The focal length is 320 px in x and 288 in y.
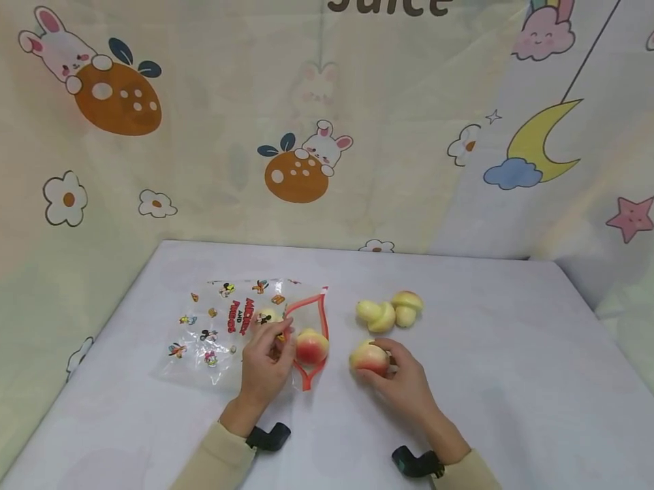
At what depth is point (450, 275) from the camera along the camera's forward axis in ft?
2.47

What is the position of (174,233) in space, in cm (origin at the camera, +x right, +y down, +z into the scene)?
(-38.5, -3.3, 78.6)

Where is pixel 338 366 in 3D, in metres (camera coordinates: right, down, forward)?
(0.021, 0.242, 0.570)

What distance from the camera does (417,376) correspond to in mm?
479

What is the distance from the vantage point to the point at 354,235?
2.544 feet

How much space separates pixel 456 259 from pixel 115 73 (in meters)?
0.82

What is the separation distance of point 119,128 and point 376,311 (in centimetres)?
59.0

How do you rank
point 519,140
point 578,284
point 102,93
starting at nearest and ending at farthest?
point 102,93 → point 519,140 → point 578,284

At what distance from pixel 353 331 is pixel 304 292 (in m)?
0.13

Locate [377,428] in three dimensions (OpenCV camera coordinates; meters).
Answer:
(0.075, 0.306, 0.481)

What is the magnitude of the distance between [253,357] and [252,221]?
1.295 ft

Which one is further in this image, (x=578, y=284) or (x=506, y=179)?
(x=578, y=284)

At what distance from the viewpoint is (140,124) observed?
0.55m

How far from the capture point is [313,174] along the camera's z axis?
64.0cm

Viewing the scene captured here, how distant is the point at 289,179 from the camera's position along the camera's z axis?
0.66m

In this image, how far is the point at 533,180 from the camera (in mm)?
653

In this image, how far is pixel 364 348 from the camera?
0.54 metres

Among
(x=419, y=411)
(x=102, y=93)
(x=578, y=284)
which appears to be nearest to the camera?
(x=419, y=411)

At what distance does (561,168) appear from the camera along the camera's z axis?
650 mm

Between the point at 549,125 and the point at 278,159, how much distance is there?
0.49 metres

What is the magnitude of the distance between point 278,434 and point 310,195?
47.8 centimetres

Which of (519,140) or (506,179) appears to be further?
(506,179)

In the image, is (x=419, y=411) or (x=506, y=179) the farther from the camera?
(x=506, y=179)
